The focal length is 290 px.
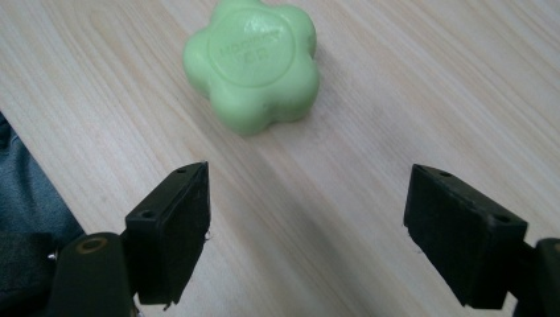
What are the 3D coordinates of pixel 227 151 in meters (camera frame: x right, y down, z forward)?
(-0.027, -0.004, 0.153)

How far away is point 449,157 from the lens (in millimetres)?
155

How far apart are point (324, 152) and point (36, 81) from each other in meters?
0.16

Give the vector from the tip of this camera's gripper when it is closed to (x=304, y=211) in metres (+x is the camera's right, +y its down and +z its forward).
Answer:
(0.004, 0.019, 0.036)

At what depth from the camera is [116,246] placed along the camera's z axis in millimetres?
62

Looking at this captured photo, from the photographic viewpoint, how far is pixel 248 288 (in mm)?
142

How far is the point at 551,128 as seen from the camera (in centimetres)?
15.8

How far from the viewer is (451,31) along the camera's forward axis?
0.17m

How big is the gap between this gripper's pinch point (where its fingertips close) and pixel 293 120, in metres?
0.04

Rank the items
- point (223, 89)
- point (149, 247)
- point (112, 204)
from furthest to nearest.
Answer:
point (112, 204) > point (223, 89) > point (149, 247)

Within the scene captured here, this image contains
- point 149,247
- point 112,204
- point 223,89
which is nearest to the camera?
point 149,247

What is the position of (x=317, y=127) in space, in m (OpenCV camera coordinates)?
(0.021, -0.017, 0.156)

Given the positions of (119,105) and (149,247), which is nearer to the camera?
(149,247)

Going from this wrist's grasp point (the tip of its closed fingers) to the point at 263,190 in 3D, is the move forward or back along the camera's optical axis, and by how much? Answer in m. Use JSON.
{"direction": "forward", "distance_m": 0.038}

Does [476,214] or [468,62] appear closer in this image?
[476,214]

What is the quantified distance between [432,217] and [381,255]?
7.0cm

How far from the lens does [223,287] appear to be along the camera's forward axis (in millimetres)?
142

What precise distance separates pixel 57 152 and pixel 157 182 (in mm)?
57

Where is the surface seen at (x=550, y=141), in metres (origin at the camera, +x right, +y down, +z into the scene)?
(0.150, -0.010, 0.157)

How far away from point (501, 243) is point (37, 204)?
0.928 ft

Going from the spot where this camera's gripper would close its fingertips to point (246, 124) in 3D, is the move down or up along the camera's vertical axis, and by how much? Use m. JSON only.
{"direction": "up", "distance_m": 0.024}

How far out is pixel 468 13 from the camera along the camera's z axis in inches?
6.65

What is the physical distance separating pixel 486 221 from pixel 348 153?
0.302 feet

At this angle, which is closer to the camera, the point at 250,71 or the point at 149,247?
the point at 149,247

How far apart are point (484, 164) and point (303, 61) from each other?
11.4 centimetres

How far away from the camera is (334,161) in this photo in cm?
15.3

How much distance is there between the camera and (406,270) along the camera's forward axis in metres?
0.14
